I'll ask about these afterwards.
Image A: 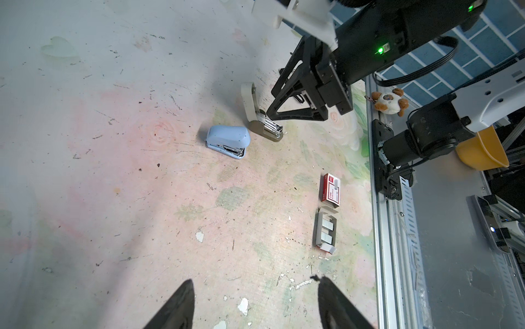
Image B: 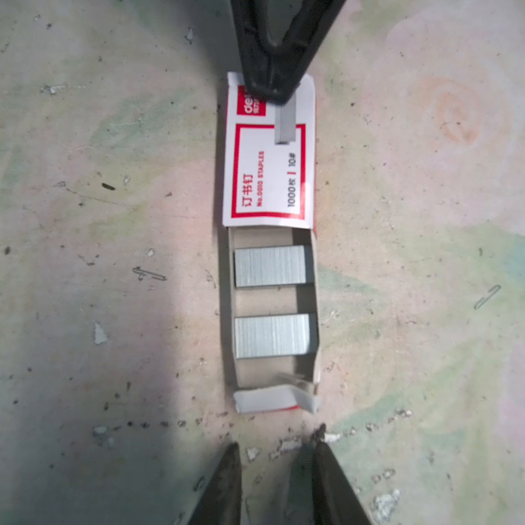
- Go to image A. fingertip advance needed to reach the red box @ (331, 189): 8.7 inches
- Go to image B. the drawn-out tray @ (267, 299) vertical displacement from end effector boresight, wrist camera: 1.4 inches up
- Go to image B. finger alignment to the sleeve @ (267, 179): 0.1 inches left; 2.9 inches up
